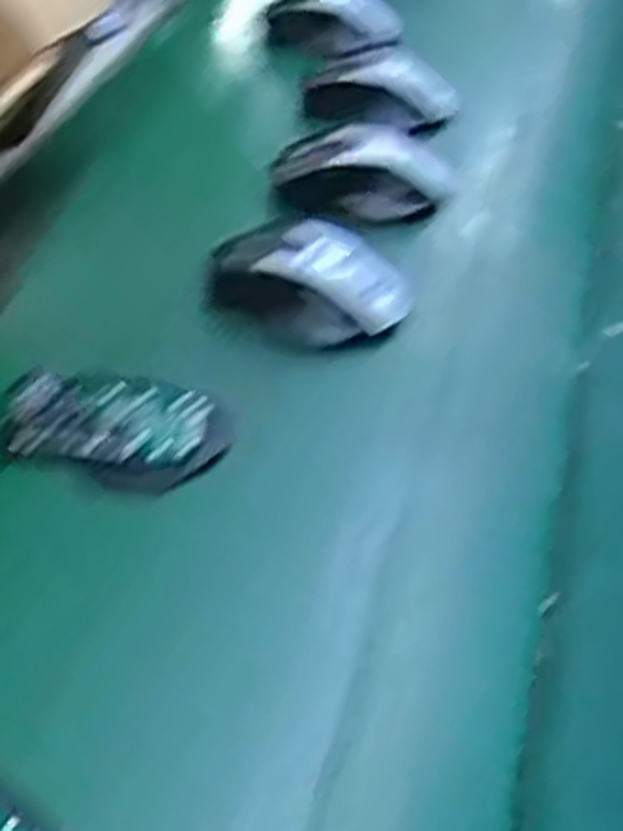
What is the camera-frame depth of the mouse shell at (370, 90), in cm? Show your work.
Edge pixels: (302, 86), (459, 102)
Actual span across the line of sight ≈ 12.0 cm
Apparent span = √((459 − 302)² + (102 − 86)²) = 158 px
Focal length ≈ 1140 px
Depth = focal length × actual span / apparent span = 1140 × 12.0 / 158 = 86.6 cm
